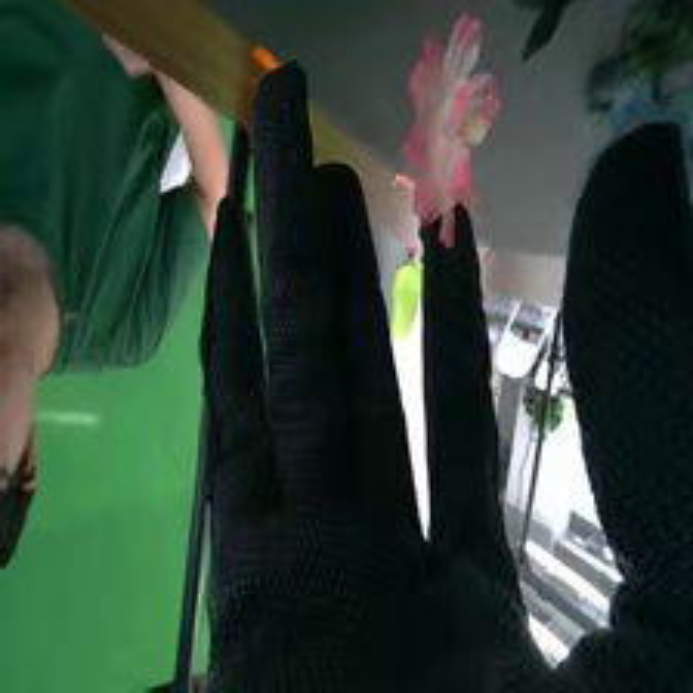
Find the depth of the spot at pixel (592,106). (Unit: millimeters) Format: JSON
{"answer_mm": 150}
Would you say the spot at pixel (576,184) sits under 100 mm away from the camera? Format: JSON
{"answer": false}
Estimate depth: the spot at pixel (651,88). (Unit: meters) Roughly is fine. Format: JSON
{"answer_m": 0.13}
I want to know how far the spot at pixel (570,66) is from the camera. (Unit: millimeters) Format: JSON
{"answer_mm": 140}
